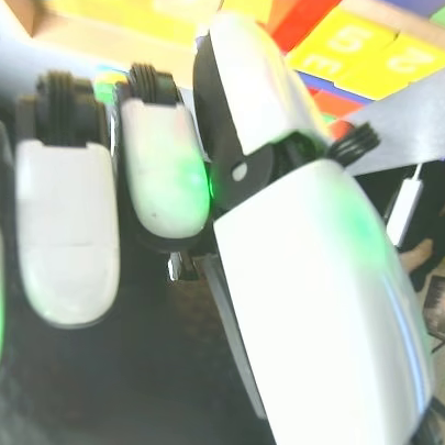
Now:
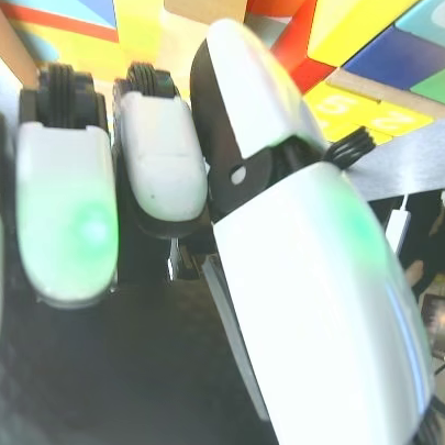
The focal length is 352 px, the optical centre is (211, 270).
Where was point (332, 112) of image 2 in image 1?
[345, 50]
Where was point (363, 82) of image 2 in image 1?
[380, 7]
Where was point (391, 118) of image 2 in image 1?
[408, 57]
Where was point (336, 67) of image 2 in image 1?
out of view
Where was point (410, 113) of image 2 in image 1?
[429, 51]
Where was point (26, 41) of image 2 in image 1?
out of view
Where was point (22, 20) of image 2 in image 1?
out of view
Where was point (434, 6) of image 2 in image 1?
out of view
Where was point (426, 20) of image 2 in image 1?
out of view
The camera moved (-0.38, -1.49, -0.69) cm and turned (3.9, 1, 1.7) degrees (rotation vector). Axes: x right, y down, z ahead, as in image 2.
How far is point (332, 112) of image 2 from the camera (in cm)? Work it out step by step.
In image 1: (345, 50)
Lens distortion: too large to triangulate
Depth by eye: about 17.5 cm
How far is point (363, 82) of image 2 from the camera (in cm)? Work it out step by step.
In image 1: (380, 7)
Lens distortion: too large to triangulate
Depth by eye: about 14.3 cm
